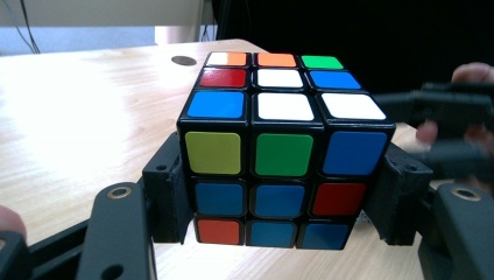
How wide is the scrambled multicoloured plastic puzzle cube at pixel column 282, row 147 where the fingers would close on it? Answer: 59 millimeters.
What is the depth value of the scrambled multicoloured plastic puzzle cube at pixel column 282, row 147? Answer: 73 millimeters.
